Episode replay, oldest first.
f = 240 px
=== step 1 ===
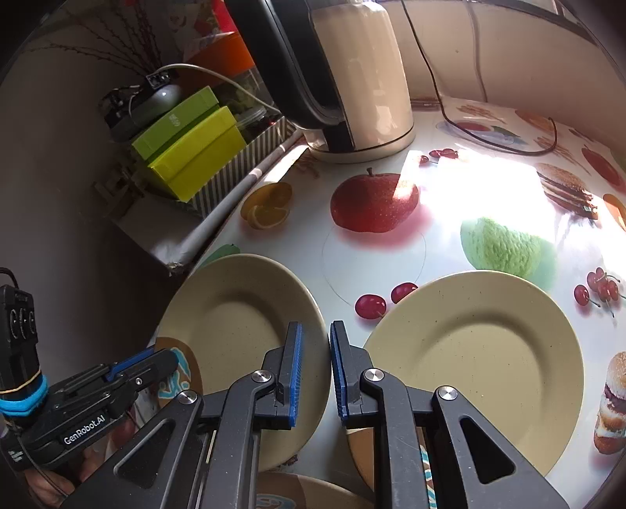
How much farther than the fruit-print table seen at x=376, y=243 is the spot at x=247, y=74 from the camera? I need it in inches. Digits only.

5.0

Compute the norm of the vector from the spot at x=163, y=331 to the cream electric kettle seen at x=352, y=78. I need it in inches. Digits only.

10.8

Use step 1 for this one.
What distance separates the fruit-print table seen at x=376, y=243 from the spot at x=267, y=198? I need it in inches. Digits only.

5.7

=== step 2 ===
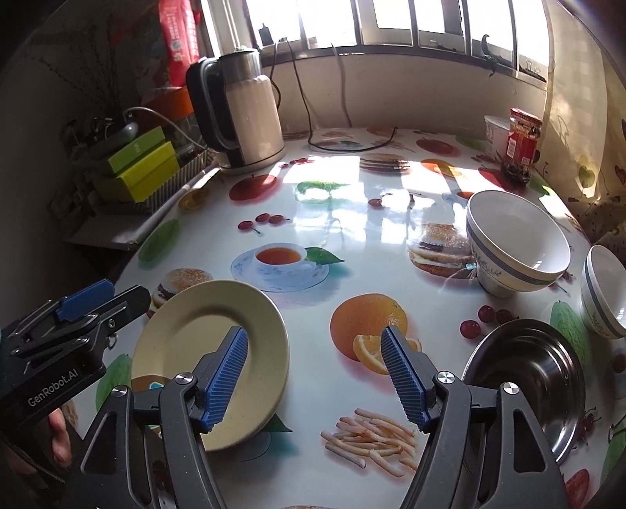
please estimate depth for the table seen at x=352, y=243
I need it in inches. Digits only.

10.0

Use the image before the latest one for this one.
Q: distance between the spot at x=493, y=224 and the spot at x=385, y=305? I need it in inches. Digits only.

4.4

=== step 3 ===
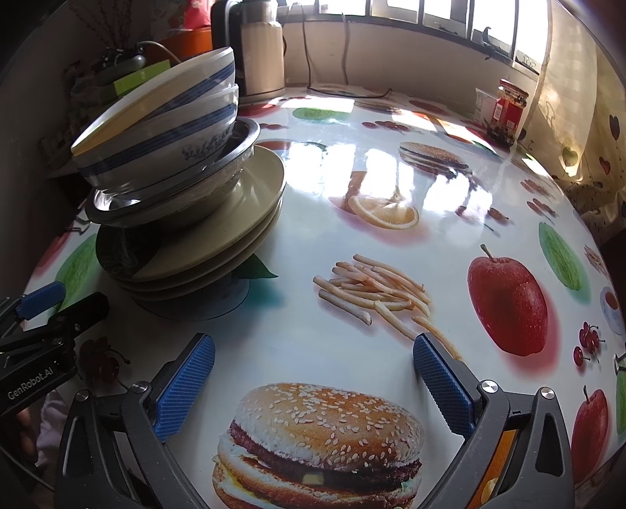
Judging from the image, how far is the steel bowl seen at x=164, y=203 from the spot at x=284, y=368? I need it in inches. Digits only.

3.7

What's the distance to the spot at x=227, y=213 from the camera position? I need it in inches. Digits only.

4.9

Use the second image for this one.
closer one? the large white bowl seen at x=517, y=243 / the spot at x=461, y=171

large white bowl seen at x=517, y=243

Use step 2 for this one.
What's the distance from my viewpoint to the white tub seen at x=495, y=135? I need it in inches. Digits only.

12.5

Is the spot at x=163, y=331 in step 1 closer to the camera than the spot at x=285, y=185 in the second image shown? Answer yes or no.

yes

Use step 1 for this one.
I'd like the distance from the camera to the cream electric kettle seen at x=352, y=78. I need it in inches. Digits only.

6.7

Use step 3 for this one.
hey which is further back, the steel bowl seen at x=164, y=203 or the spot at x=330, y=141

spot at x=330, y=141

